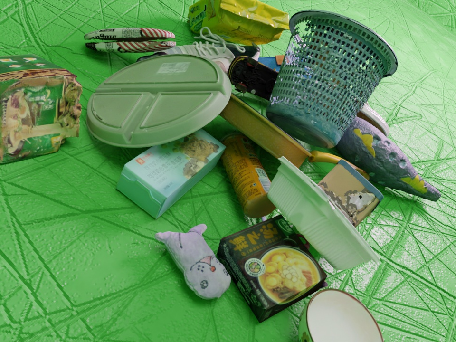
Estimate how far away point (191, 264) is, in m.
0.54
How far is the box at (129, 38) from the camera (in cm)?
78.5
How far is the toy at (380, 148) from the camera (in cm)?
92.0
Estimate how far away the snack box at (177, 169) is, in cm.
65.1
